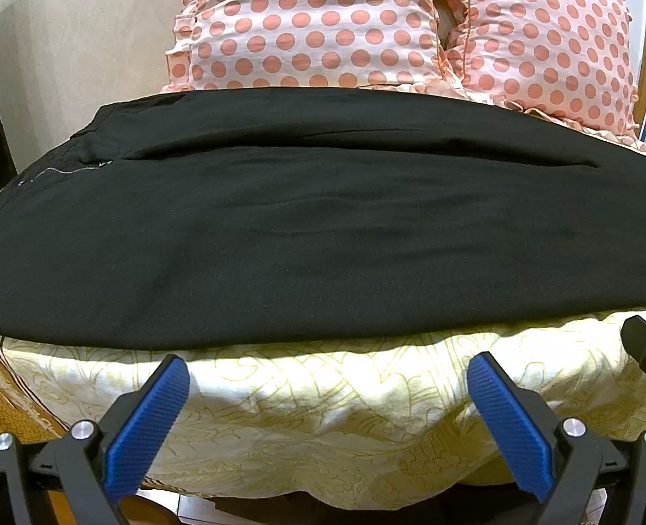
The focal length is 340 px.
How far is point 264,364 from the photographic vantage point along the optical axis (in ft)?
0.356

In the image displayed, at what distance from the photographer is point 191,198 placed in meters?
0.188

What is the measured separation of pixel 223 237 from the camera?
0.157 metres

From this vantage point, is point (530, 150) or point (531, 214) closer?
point (531, 214)

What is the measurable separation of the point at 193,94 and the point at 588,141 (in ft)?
1.818

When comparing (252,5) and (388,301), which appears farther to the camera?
(252,5)

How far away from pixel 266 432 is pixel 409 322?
67mm

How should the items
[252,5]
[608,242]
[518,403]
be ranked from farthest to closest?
1. [252,5]
2. [608,242]
3. [518,403]

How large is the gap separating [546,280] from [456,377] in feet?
0.235

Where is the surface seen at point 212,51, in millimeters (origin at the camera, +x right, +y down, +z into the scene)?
(-175, -333, 431)

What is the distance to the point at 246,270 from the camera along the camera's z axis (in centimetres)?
13.8

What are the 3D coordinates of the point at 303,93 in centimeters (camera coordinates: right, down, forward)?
(-2.3, -19.4, 34.9)

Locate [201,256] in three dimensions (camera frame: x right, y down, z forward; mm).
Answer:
(-55, -3, 145)

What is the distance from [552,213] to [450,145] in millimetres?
108

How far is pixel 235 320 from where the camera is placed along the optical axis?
11.6cm

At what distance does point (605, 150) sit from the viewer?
29.0cm

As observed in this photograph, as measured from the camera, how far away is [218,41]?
42.2 centimetres

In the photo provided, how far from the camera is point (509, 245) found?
0.154 meters

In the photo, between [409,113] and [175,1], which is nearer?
[409,113]

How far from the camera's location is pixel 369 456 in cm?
12.2

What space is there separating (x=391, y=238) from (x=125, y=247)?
134 mm

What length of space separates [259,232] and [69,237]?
0.404ft

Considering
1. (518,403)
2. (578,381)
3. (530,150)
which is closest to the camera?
(518,403)
